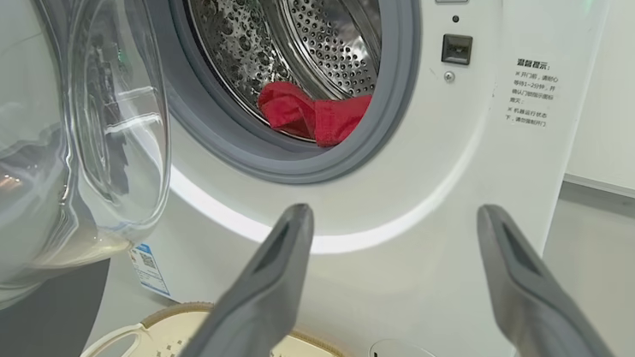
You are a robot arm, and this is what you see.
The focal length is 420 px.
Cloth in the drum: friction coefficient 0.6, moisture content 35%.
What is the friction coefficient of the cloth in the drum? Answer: The friction coefficient of the cloth is 0.6.
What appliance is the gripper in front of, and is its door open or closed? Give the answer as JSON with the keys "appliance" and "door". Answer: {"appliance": "washing machine", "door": "open"}
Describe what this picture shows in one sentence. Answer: A gripper with two grey fingers is in front of an open white front-loading washing machine with a red cloth in its drum, and part of a cream-coloured basket is visible below.
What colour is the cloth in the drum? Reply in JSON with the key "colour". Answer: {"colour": "red"}
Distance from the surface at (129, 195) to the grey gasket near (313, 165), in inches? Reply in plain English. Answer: The grey gasket near (313, 165) and the surface at (129, 195) sit about 7.3 in from each other.
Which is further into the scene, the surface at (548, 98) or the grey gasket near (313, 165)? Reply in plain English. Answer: Measured from the camera, the farther of the surface at (548, 98) and the grey gasket near (313, 165) is the grey gasket near (313, 165).
